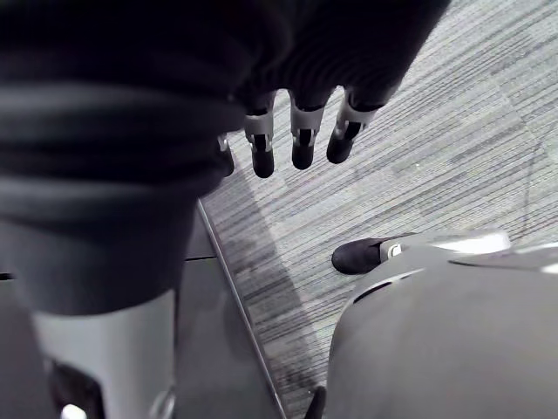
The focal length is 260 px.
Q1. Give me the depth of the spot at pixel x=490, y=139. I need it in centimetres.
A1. About 54.6 centimetres.

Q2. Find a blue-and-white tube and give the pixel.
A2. I can't answer that: there isn't a blue-and-white tube in the photo.

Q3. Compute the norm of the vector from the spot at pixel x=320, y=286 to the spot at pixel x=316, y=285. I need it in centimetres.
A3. About 1.1 centimetres.

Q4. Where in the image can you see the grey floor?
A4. x=436, y=130

